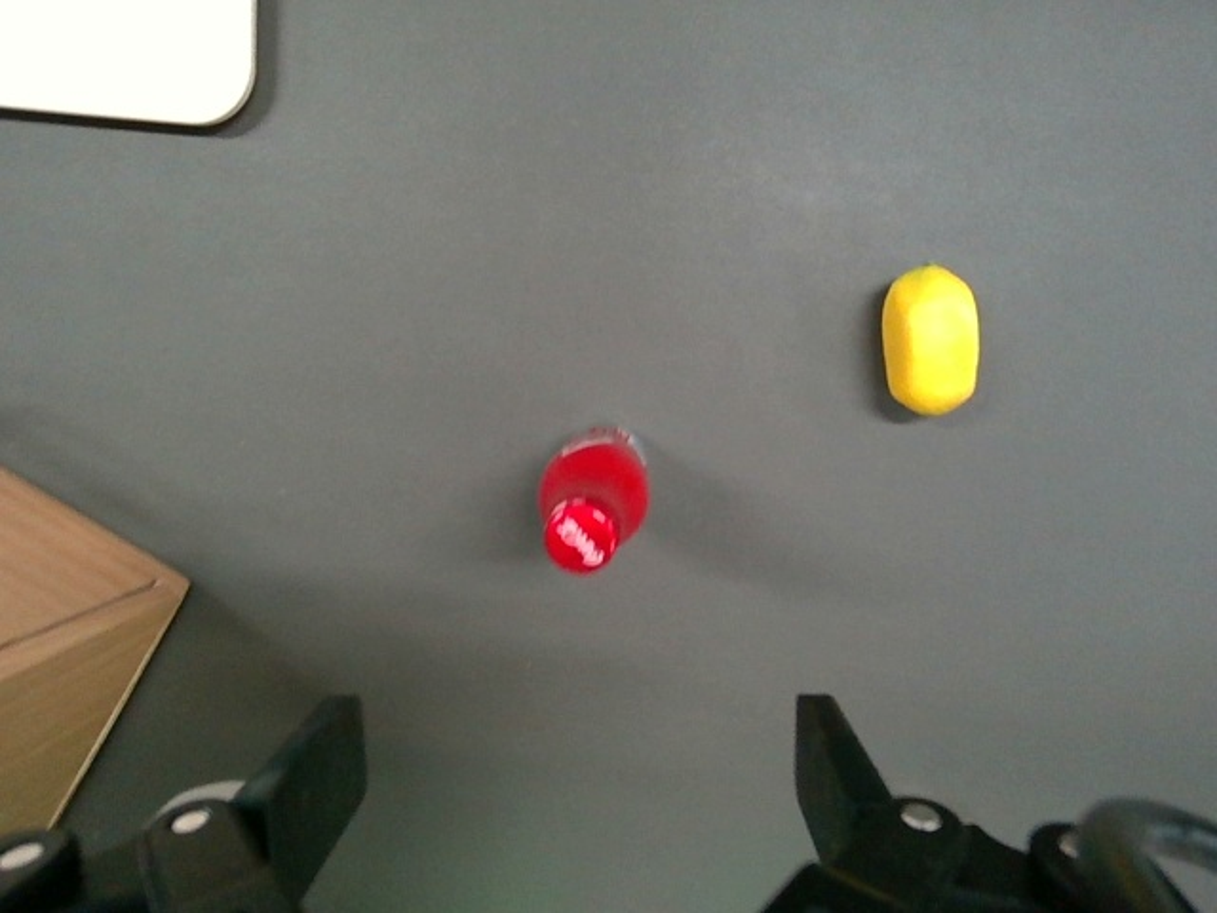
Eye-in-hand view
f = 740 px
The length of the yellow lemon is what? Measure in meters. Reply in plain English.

I'd guess 0.082 m.

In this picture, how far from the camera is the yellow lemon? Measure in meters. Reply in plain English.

Maybe 0.392 m.

